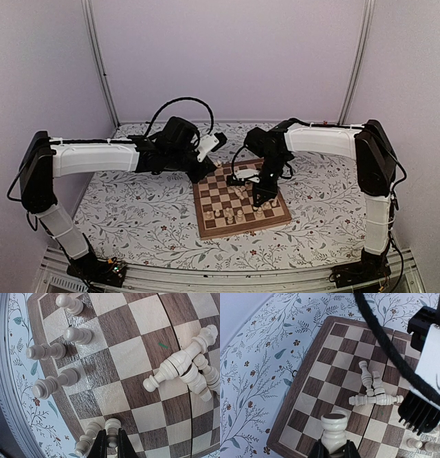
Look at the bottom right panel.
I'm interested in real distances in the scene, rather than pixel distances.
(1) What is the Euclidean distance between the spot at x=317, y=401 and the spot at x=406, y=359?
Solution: 167 mm
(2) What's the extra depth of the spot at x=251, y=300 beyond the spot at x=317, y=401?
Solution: 169 mm
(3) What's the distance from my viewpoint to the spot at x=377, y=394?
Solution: 200 mm
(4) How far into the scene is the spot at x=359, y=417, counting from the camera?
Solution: 205 mm
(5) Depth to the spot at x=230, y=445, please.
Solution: 247 mm
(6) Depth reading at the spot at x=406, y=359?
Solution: 223 mm
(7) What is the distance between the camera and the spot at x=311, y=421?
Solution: 216 mm
